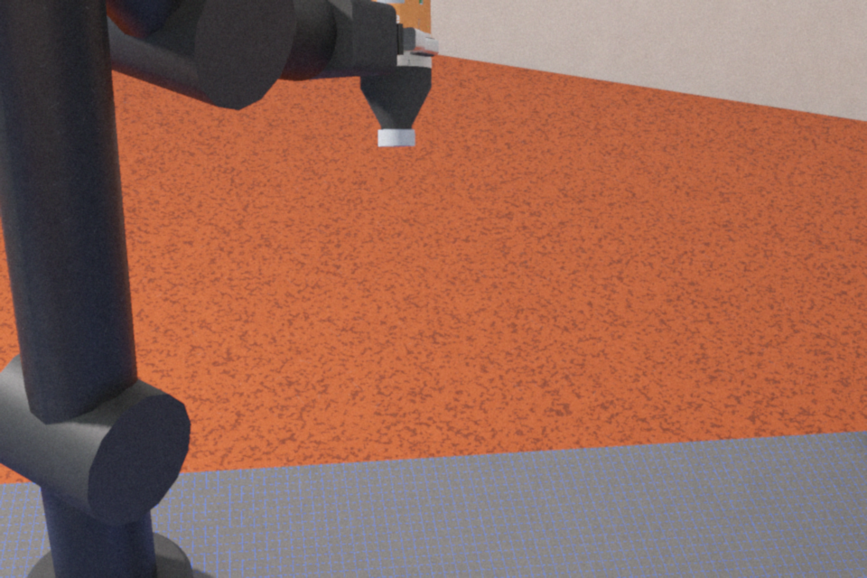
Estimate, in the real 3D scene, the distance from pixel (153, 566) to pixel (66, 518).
About 0.09 meters.
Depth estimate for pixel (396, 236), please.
About 2.77 meters.
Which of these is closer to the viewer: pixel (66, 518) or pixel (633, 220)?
Pixel (66, 518).
